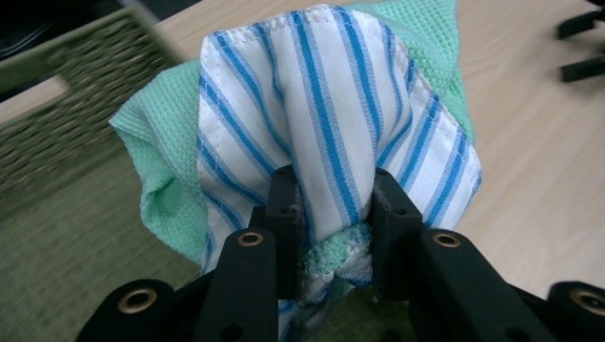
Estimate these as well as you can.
- Would you say the spot at (x=474, y=73) or the spot at (x=99, y=143) is farther from the camera?
= spot at (x=474, y=73)
- For the log: distance between the spot at (x=99, y=143) and the spot at (x=390, y=173)? Report lengths in inches.
= 14
- What's the camera's distance to the spot at (x=14, y=187)? Report lengths in inches.
= 12
- What's farther from the viewpoint: the spot at (x=117, y=235) or the spot at (x=390, y=173)?
= spot at (x=117, y=235)
